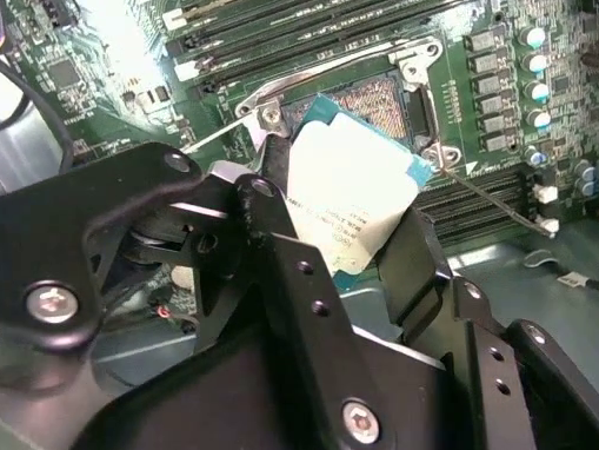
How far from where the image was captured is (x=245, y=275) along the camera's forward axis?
0.308 feet

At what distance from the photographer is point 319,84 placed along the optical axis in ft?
0.74

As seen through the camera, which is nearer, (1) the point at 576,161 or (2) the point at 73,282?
(2) the point at 73,282

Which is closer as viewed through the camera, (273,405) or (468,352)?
(273,405)

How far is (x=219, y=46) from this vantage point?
215 mm

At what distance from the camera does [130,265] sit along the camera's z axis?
99 mm

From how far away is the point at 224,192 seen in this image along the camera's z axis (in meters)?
0.12

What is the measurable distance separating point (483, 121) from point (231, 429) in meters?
0.21

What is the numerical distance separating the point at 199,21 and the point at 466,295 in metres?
0.17

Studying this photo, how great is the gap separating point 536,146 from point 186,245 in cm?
20.9

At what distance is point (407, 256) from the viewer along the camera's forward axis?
14.0cm

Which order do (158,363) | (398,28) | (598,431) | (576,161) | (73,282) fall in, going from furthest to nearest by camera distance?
(158,363)
(576,161)
(398,28)
(598,431)
(73,282)

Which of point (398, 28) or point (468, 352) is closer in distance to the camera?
point (468, 352)

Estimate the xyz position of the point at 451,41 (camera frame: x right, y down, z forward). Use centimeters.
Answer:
(7.2, -8.6, 21.6)

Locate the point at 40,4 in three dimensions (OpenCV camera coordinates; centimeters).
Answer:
(-11.5, -9.8, 20.7)

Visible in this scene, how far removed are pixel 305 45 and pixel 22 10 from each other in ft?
0.42

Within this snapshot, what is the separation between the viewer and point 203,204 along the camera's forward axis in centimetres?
10.7

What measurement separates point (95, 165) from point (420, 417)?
2.99 inches

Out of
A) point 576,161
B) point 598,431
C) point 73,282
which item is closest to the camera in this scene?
point 73,282

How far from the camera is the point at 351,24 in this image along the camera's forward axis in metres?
0.21

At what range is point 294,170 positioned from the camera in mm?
143

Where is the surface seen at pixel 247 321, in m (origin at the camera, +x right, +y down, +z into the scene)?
(-0.010, 0.019, 0.092)
